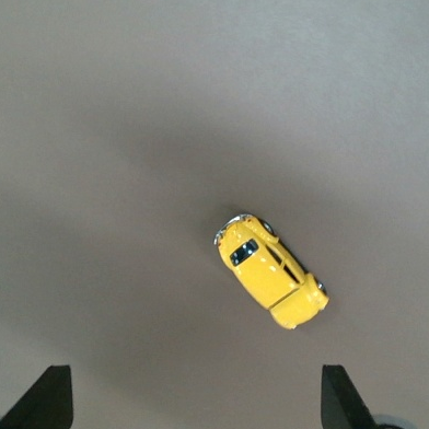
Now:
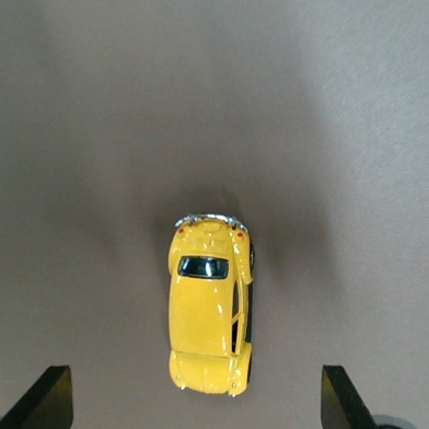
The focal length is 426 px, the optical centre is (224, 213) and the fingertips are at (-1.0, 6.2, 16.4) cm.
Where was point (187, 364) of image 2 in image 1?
[283, 310]
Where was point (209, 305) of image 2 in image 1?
[266, 270]
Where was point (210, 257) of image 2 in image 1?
[244, 244]
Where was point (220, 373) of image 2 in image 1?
[304, 301]
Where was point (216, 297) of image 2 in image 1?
[266, 263]
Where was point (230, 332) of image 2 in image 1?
[286, 274]
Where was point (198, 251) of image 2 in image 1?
[236, 245]
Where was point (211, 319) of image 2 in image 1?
[272, 276]
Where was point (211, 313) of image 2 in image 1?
[270, 273]
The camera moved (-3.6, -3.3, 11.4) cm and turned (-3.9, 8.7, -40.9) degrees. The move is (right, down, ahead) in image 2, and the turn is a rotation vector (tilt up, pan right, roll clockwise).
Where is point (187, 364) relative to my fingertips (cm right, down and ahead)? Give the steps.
Match in image 1: (283, 310)
Lens distortion: small
Without the rotation = (283, 310) rotated by (3.9, -8.7, 40.9) degrees = (156, 275)
Disparity in y = 275 − 364 = -89 px
Pixels from centre = 275 − 213 = 62 px
Depth = (focal length × move down − pixels from centre × move ahead) / disparity = (426 × (-3.3) − 62 × 11.4) / (-89) = (-1405.8 − 706.8) / (-89) = -2112.6 / (-89) = 23.7 cm
Right of the camera = (x − centre x) × depth / focal length = (187 − 224) × 23.7 / 426 = -2.1 cm
Down from the camera = (y − centre y) × depth / focal length = (364 − 213) × 23.7 / 426 = 8.4 cm
From the fingertips = (right, down, depth) − fingertips = (-2.1, 8.4, 23.7) − (-1.0, 6.2, 16.4) = (-1.1, 2.2, 7.3) cm
Between the fingers? no
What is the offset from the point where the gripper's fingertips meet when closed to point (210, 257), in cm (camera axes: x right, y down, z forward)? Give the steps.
Match in image 1: (244, 244)
Lens distortion: small
Without the rotation = (244, 244) rotated by (3.9, -8.7, 40.9) degrees = (169, 201)
Disparity in y = 201 − 257 = -56 px
Pixels from centre = 201 − 213 = -12 px
Depth = (focal length × move down − pixels from centre × move ahead) / disparity = (426 × (-3.3) − (-12) × 11.4) / (-56) = (-1405.8 − (-136.8)) / (-56) = -1269 / (-56) = 22.7 cm
Right of the camera = (x − centre x) × depth / focal length = (210 − 224) × 22.7 / 426 = -0.7 cm
Down from the camera = (y − centre y) × depth / focal length = (257 − 213) × 22.7 / 426 = 2.3 cm
From the fingertips = (right, down, depth) − fingertips = (-0.7, 2.3, 22.7) − (-1.0, 6.2, 16.4) = (0.3, -3.9, 6.3) cm
Between the fingers? no
